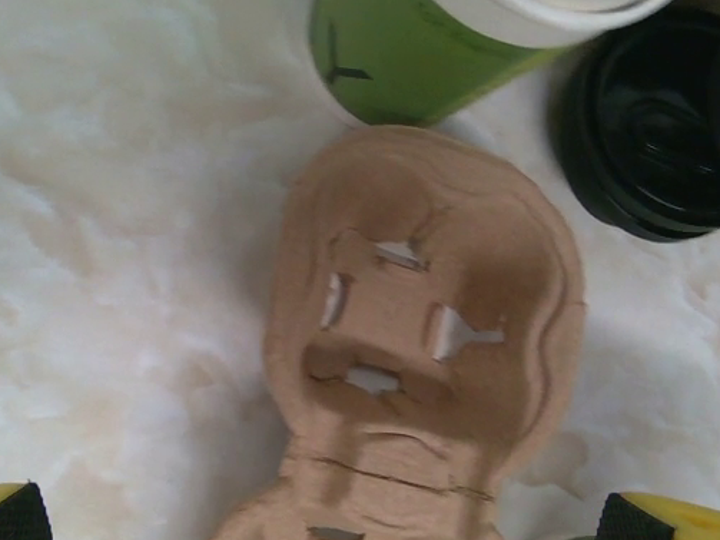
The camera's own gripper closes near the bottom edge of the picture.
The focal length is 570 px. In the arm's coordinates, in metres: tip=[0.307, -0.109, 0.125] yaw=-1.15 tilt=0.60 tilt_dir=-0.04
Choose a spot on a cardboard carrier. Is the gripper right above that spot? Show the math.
Cardboard carrier: pixel (428, 310)
Spot straight below the gripper: (230, 429)
Error right in the picture ~ 0.075 m
Error up in the picture ~ 0.045 m
Picture right, in the arm's axes = (cos(yaw), sin(yaw)) = (cos(-1.15), sin(-1.15)) = (0.408, -0.913)
Picture up, in the arm's axes = (-sin(yaw), cos(yaw)) = (0.913, 0.408)
Move = error right * picture right + error up * picture up = 0.075 * (0.408, -0.913) + 0.045 * (0.913, 0.408) = (0.072, -0.050) m
Goal = tip + move = (0.307, -0.109) + (0.072, -0.050) = (0.379, -0.159) m
Distance to move = sqrt(0.072**2 + (-0.050)**2) = 0.088 m
Lined up (within 0.02 m)? 0.088 >= 0.02, so no
